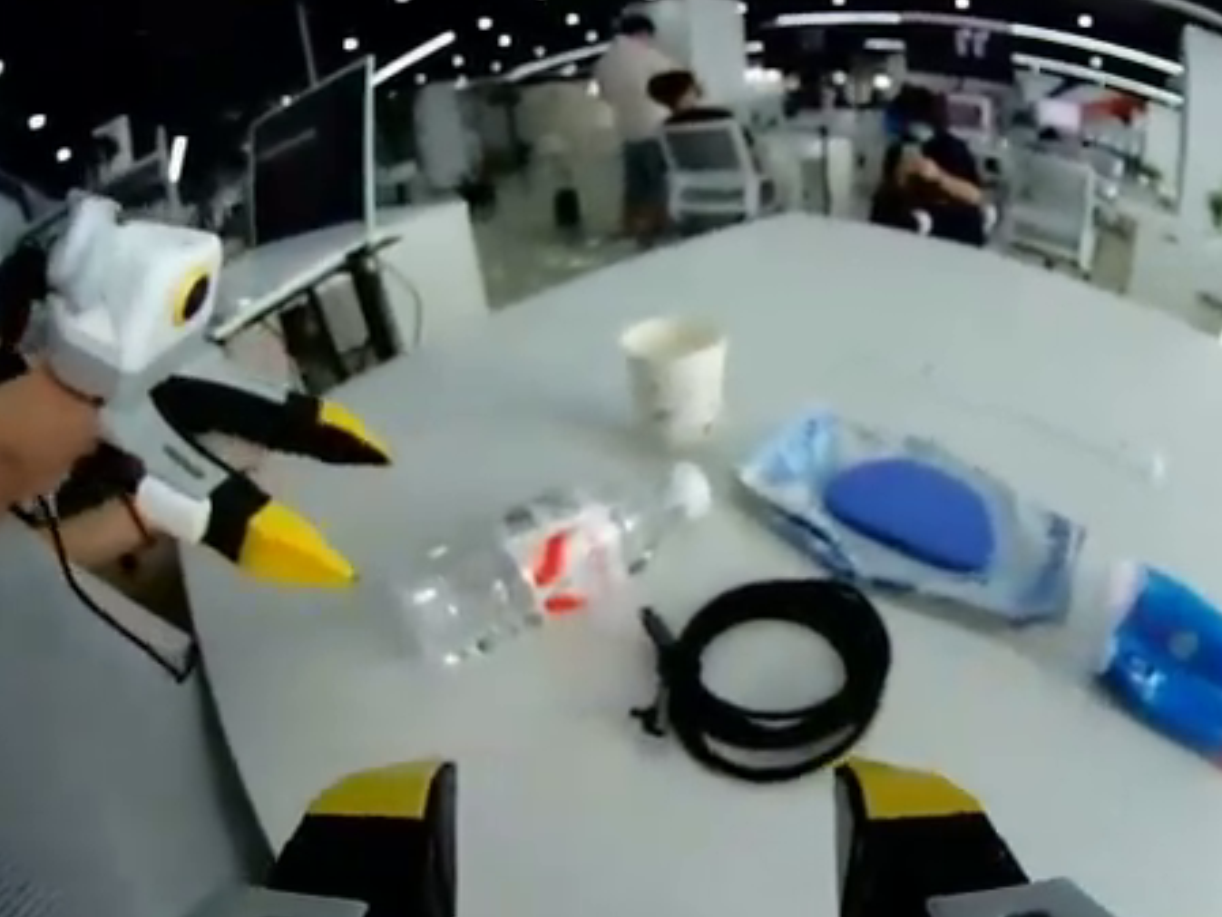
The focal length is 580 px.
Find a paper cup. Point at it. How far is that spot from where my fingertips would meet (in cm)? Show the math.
Where the fingertips would meet: at (685, 752), depth ≈ 12.8 cm
Paper cup: at (689, 379), depth ≈ 35.9 cm
Forward = object depth - fingertip depth = 35.9 - 12.8 = 23.1 cm
Right of the fingertips ≈ 2.2 cm
Down from the fingertips ≈ -14.3 cm
Distance = √(forward² + right² + down²) = √(23.1² + 2.2² + (-14.3)²) = 27.3 cm
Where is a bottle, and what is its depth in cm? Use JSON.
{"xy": [562, 548], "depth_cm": 27.2}
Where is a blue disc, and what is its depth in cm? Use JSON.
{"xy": [907, 507], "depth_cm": 31.6}
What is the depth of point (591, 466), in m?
0.405
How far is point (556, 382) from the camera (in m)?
0.519
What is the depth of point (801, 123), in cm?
284.2
